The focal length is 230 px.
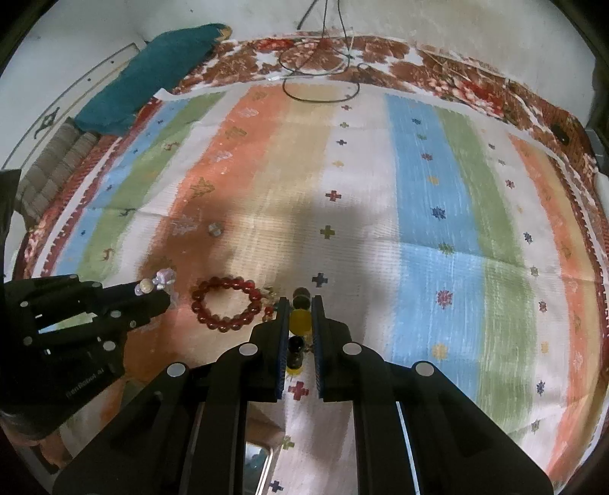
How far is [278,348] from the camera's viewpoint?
3.17 inches

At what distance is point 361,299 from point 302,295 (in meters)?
0.12

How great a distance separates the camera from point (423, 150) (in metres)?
0.33

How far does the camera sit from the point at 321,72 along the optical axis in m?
0.48

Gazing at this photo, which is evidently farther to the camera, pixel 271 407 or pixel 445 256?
pixel 445 256

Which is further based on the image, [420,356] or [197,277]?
[197,277]

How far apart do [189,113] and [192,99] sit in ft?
0.33

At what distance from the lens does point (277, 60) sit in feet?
1.71

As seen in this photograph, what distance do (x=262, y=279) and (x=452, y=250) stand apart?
0.740 ft

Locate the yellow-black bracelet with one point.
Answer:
(300, 319)

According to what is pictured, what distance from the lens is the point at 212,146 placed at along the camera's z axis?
1.184ft

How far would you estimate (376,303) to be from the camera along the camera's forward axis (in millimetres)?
224

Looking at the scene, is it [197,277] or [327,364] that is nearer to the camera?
[327,364]

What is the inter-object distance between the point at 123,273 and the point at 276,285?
0.22 metres

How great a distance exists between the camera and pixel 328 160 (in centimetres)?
32.2

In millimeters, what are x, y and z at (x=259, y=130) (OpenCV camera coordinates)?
(-77, -208, 370)

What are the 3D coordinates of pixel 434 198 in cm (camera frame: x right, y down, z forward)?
(17.9, -6.9, 28.0)

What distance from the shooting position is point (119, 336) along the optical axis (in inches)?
3.43
